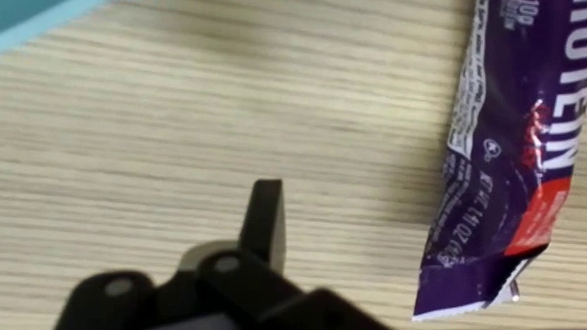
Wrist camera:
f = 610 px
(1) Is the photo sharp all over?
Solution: No, it looks somewhat soft, and the black gripper parts at the bottom are blurry.
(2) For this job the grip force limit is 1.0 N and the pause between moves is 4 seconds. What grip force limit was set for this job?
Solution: 1.0 N
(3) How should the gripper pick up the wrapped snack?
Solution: Grip it gently around the middle so that the contents aren't crushed and the wrapper doesn't tear.
(4) Camera distance of the spot at pixel (x=368, y=142)? I need it in m.
Solution: 0.194 m
(5) At what distance from the camera does the purple bar near (x=539, y=47) appear? I need it in m.
Solution: 0.146 m
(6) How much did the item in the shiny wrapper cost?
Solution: Can't tell from the photo.
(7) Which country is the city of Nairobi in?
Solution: Kenya
